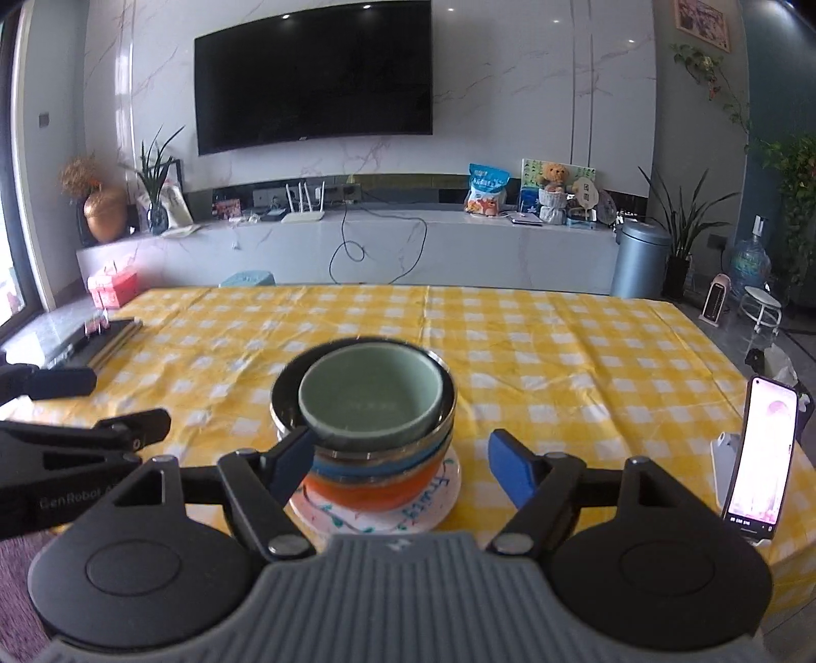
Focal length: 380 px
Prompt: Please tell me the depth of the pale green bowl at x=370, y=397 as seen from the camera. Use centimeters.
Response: I'd estimate 28.8 cm.

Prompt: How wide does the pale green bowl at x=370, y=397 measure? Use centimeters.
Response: That'd be about 9.6 cm.

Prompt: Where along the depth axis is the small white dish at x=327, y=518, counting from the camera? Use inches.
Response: I'd estimate 10.6 in.

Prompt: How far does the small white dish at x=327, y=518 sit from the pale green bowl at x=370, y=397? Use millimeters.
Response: My estimate is 101 mm.

